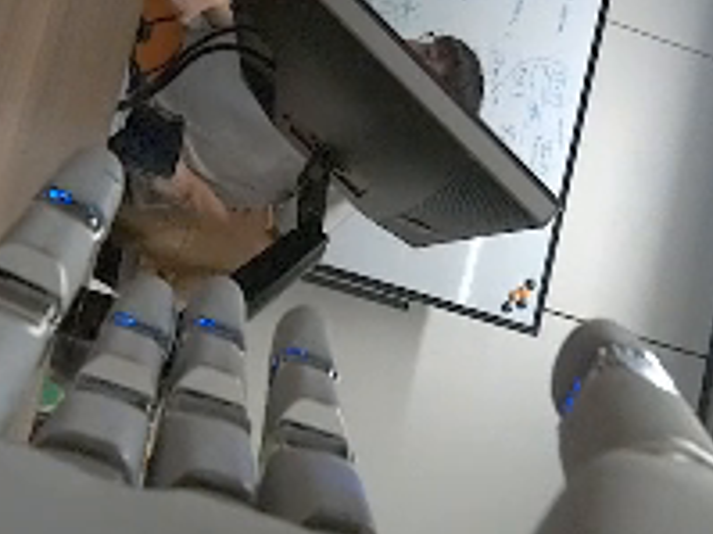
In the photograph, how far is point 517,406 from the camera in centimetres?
231.2

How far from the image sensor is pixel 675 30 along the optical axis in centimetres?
249.2

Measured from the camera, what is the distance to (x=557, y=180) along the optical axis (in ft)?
7.12

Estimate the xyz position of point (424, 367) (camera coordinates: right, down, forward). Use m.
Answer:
(0.200, 0.272, 2.287)

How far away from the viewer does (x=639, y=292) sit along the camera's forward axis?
7.852 ft

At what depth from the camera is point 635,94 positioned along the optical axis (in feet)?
8.06

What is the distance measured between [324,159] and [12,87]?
607 millimetres

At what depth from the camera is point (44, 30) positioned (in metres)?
0.36

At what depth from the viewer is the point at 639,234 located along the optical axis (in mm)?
2411

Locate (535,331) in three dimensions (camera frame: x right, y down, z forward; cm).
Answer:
(48.2, 16.2, 210.8)

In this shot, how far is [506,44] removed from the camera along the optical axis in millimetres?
2191

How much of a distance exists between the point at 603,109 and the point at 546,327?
0.65 metres

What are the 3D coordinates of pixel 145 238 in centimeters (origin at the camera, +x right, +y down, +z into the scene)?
(-43.8, -5.2, 166.4)

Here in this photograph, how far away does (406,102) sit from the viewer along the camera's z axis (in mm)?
682
